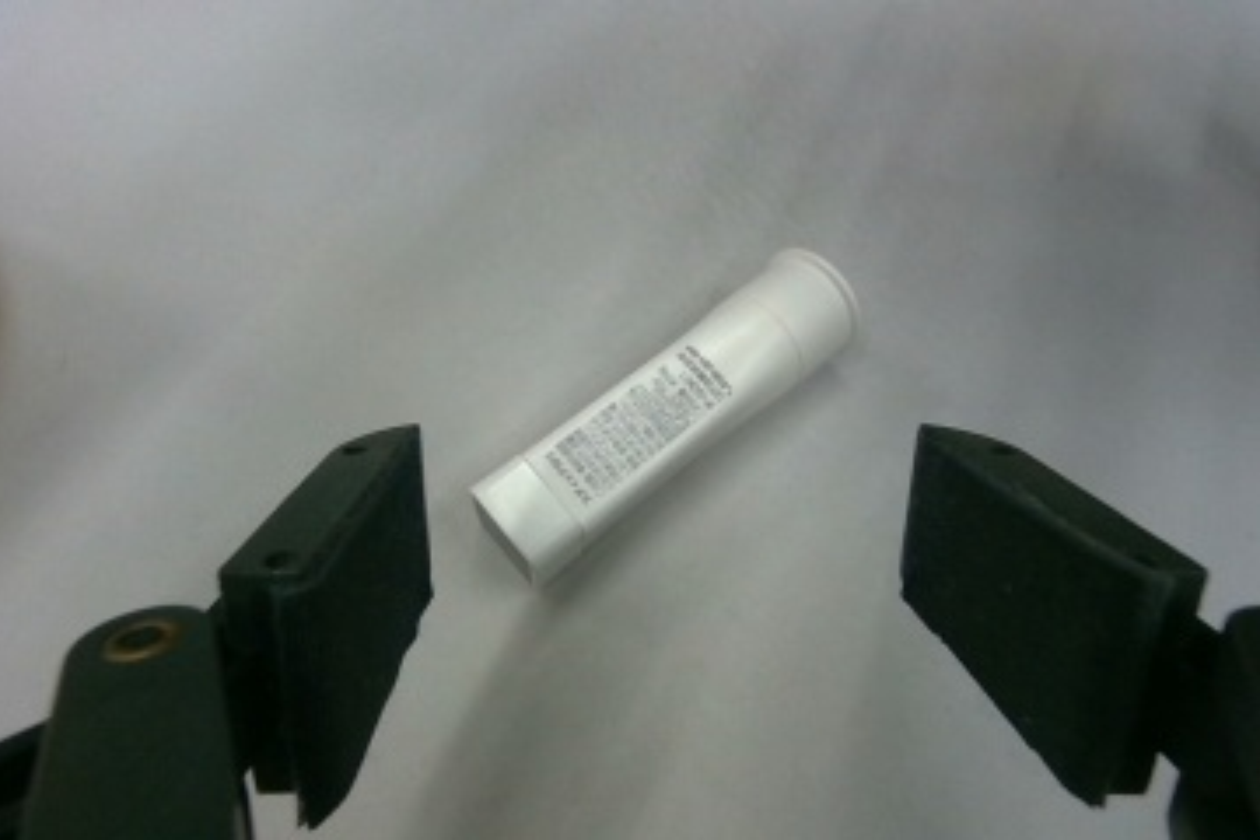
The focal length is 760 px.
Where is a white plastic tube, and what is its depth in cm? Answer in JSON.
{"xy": [561, 491], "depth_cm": 14.6}
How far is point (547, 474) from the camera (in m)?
0.147
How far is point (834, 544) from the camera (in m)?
0.165
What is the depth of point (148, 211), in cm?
19.2
